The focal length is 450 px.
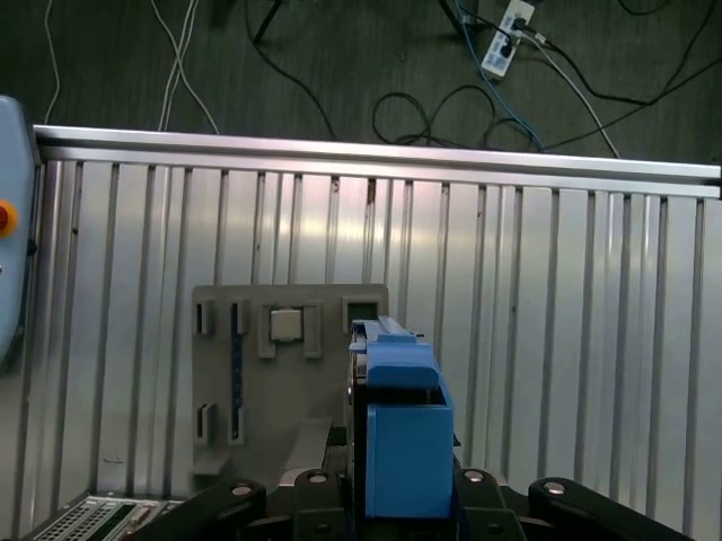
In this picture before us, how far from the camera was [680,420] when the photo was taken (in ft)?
1.566

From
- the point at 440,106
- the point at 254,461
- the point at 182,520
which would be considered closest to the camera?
the point at 182,520

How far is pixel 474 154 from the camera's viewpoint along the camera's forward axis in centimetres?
48.5

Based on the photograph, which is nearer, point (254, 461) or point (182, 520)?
point (182, 520)

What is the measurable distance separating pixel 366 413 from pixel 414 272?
376mm

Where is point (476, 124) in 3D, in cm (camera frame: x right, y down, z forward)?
(35.4, -45.3, 133.6)

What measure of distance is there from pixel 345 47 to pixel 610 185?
1.084m

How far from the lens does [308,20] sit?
134.4cm

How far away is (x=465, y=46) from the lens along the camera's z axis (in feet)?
4.389

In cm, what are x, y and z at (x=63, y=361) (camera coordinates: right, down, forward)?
(-32.0, 9.3, 48.2)

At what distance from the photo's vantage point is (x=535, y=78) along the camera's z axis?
1.342 metres

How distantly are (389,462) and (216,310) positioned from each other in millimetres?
394

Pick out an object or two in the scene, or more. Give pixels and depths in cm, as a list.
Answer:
- grey fixture [281, 383]: 47.0 cm

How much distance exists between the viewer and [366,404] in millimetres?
114

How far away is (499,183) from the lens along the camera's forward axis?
485 mm

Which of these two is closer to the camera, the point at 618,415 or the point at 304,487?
the point at 304,487

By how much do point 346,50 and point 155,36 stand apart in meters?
0.590

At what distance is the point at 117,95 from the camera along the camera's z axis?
4.441ft
